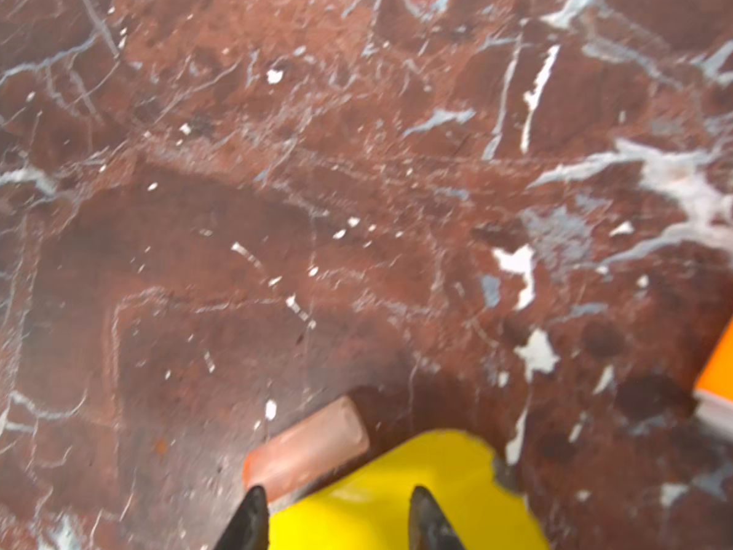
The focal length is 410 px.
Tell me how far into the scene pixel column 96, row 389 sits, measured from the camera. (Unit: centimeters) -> ~15.7 cm
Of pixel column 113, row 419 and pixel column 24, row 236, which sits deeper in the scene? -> Pixel column 24, row 236
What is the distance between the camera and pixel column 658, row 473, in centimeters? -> ~10.8 cm
